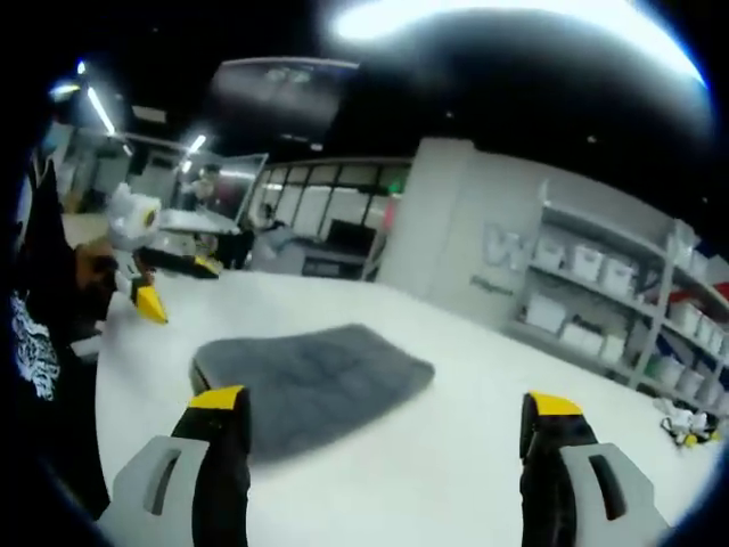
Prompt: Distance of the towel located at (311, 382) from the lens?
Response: 0.27 m

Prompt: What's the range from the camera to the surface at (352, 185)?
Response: 4.73 m

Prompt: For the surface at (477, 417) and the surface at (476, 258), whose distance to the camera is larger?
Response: The surface at (476, 258)

